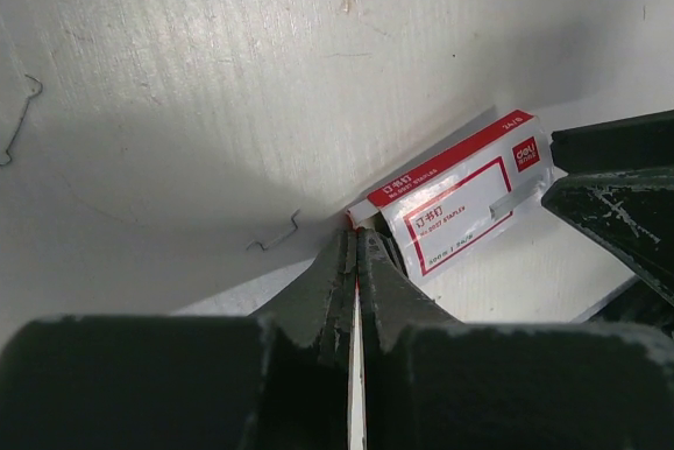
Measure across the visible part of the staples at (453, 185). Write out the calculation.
True span ≈ 3.5 cm
Opposite edges: (435, 155), (485, 237)
Span in pixels = sqrt((485 - 435)^2 + (237 - 155)^2) = 96 px
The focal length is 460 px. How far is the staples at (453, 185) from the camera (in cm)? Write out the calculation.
Depth = focal length * true span / span in pixels = 460 * 3.5 / 96 = 16.8 cm
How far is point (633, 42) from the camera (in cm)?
22.0
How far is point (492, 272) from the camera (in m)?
0.207
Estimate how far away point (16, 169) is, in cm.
9.7
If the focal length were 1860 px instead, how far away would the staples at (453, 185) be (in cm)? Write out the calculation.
Depth = focal length * true span / span in pixels = 1860 * 3.5 / 96 = 67.8 cm
